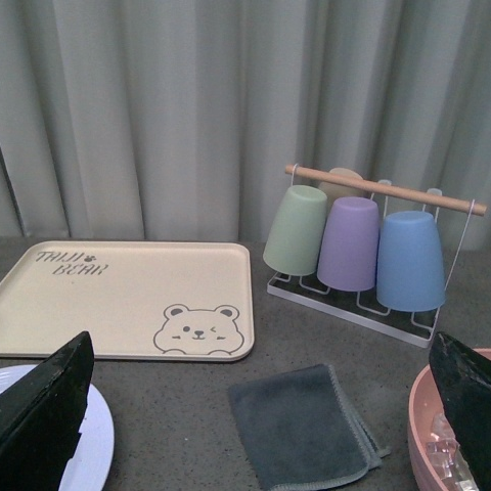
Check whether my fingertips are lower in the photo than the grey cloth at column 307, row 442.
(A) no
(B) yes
(A)
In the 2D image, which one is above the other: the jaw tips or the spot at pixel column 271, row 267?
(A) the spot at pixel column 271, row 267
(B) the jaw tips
(A)
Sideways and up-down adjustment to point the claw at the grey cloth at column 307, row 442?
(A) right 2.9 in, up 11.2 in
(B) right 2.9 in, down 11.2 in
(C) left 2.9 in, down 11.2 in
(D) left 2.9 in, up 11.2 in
(B)
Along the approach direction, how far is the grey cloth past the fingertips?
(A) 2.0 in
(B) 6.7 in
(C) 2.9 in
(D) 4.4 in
(B)
